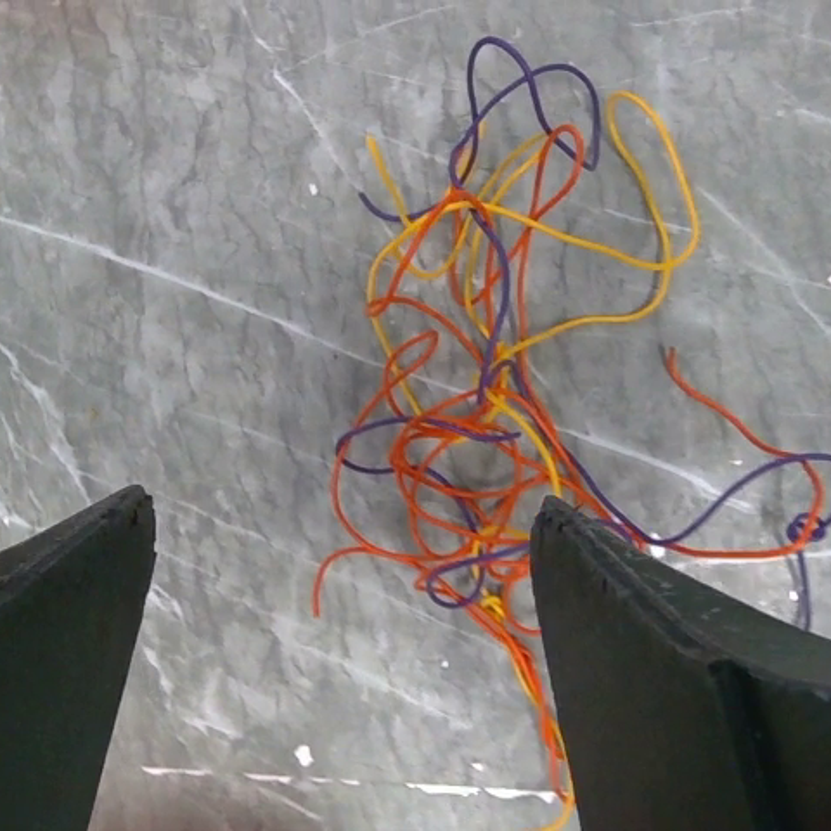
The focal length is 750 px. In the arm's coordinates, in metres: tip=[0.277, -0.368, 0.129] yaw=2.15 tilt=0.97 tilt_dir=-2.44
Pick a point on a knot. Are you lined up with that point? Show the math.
Knot: pixel (795, 527)
Spot straight below the gripper: (412, 493)
Gap right in the image ≈ 0.126 m
Gap up in the image ≈ -0.010 m
Image right, in the arm's axes = (cos(yaw), sin(yaw)) = (cos(2.15), sin(2.15)) = (-0.547, 0.837)
Image up, in the arm's axes = (-sin(yaw), cos(yaw)) = (-0.837, -0.547)
Move = gap right × image right + gap up × image up = 0.126 × (-0.547, 0.837) + (-0.010) × (-0.837, -0.547) = (-0.061, 0.111) m
New position = tip + move = (0.277, -0.368) + (-0.061, 0.111) = (0.216, -0.257) m
Distance to move = √((-0.061)² + 0.111²) = 0.127 m
Lined up (within 0.02 m)? 0.127 ≥ 0.02, so no
